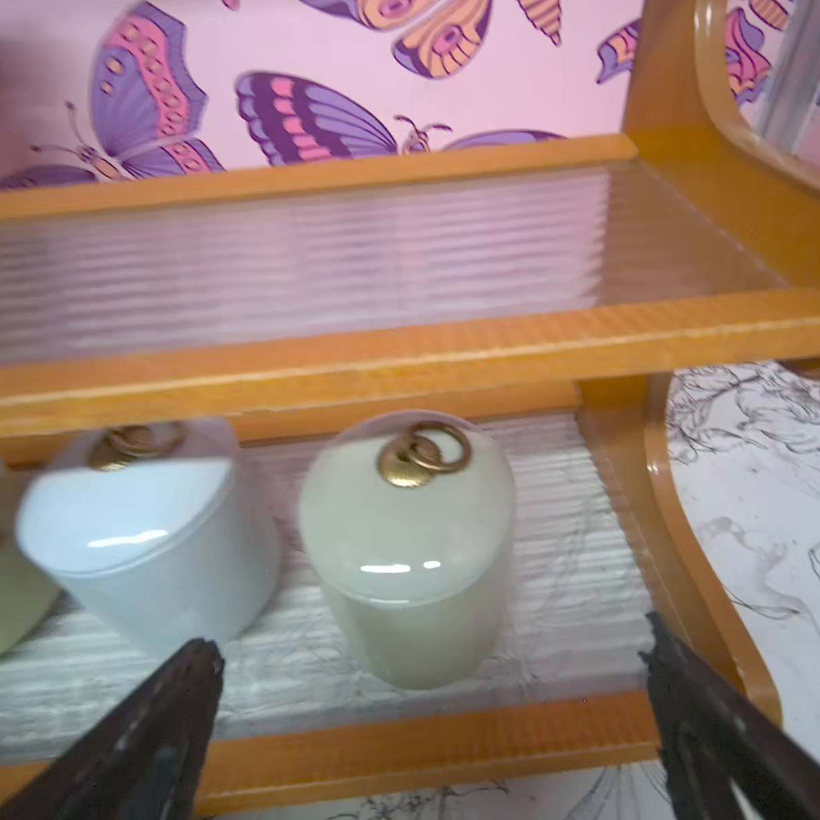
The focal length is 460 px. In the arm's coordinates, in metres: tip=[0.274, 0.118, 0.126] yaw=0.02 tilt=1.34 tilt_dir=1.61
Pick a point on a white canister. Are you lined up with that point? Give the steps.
White canister: at (406, 499)
Going straight down, the gripper lands at: (458, 799)
Gap right in the image ~ -0.010 m
Gap up in the image ~ 0.055 m
Image right, in the arm's axes = (cos(yaw), sin(yaw)) = (cos(0.02), sin(0.02)) = (1.000, 0.020)
Image up, in the arm's axes = (-sin(yaw), cos(yaw)) = (-0.020, 1.000)
Move = gap right * image right + gap up * image up = -0.010 * (1.000, 0.020) + 0.055 * (-0.020, 1.000) = (-0.011, 0.055) m
Target = tip + move = (0.274, 0.118) + (-0.011, 0.055) = (0.263, 0.173) m
Length of the move = sqrt((-0.011)**2 + 0.055**2) = 0.056 m
Lined up (within 0.02 m)? 0.056 >= 0.02, so no
